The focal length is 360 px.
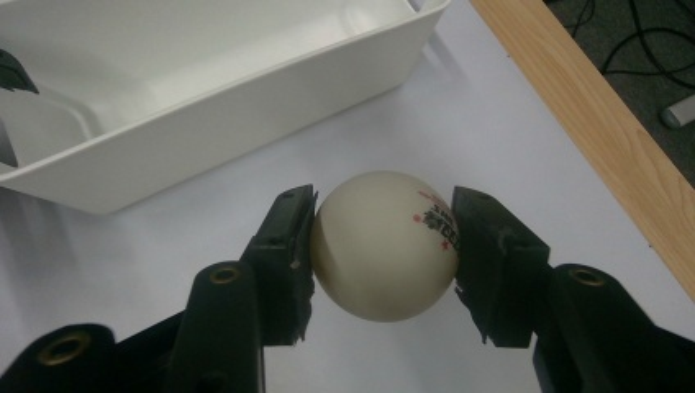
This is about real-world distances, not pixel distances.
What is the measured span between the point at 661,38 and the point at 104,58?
159.7cm

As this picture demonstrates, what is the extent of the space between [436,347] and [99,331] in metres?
0.234

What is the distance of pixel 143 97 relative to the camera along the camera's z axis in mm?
273

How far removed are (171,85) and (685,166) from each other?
1380 mm

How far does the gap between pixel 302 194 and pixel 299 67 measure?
0.401ft

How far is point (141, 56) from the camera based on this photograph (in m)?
0.251

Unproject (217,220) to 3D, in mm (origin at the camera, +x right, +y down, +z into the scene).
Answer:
(-93, 17, 256)

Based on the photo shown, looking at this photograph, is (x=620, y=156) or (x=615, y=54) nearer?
(x=620, y=156)

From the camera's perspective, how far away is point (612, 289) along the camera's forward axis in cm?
6.3

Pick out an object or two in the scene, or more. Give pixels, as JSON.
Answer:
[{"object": "cream ping-pong ball", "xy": [382, 246]}]

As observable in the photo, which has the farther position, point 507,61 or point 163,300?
point 507,61

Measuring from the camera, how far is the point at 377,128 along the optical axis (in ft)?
0.952

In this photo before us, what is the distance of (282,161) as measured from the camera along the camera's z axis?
273mm

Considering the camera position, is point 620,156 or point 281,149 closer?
point 281,149

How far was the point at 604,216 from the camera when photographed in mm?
294

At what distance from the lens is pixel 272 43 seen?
0.298m

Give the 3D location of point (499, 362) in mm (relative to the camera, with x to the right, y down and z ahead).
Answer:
(108, 119, 252)

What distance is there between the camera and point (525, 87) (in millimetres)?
318
